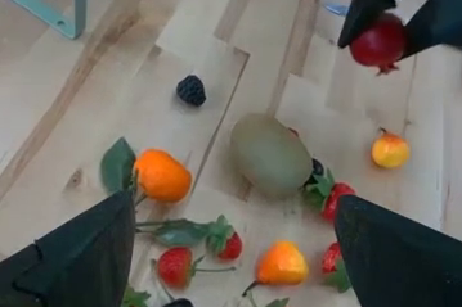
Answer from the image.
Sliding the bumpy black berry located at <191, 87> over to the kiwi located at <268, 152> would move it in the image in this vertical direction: down.
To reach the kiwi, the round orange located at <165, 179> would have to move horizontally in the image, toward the right.
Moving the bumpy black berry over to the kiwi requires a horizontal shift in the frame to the right.
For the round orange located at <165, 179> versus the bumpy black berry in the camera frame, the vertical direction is down.
